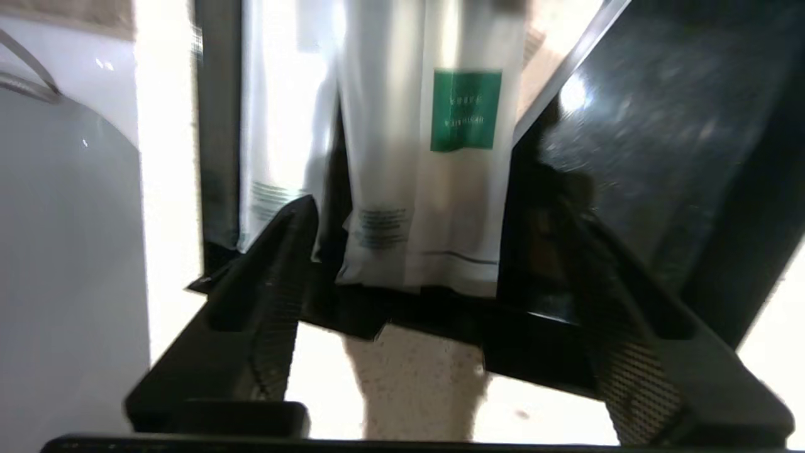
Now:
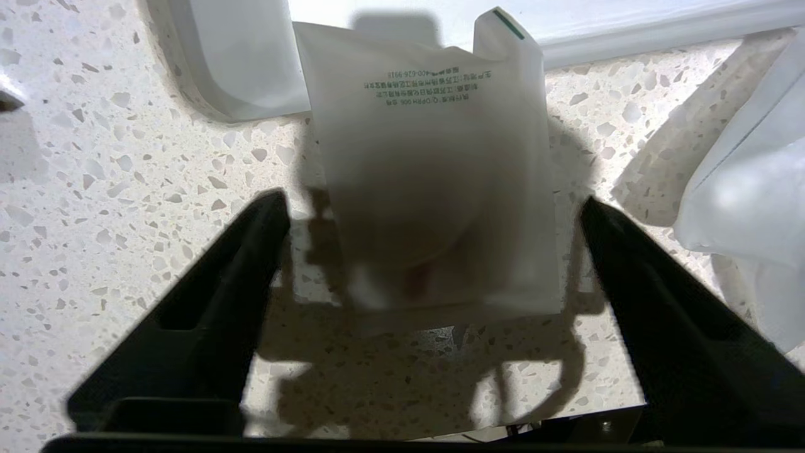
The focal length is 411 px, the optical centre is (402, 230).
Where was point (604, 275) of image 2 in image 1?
on the gripper
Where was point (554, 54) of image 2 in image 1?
out of view
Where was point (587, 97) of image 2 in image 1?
out of view
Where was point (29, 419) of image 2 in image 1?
out of view
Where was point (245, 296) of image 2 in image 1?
on the gripper
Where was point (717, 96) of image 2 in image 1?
out of view
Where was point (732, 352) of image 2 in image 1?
on the gripper
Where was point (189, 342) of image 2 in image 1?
on the gripper
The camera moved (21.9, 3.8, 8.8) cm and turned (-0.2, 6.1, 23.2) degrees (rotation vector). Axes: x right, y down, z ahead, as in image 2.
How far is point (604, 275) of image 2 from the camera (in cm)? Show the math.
Same point in image 1: it moves with the camera, so can't triangulate
Depth ≈ 11.2 cm
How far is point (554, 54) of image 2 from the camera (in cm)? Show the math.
Same point in image 1: out of view, so can't triangulate
Depth ≈ 11.4 cm
